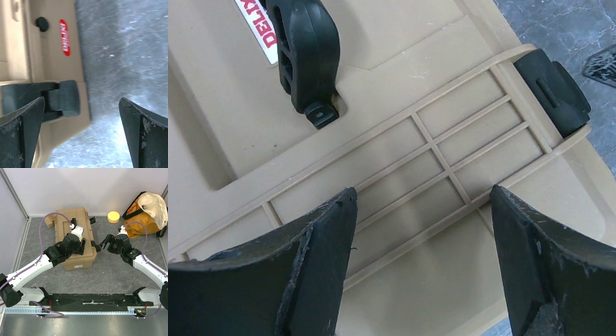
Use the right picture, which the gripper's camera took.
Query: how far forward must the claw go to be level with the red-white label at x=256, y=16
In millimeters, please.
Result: ~102 millimeters
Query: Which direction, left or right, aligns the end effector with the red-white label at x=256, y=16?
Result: left
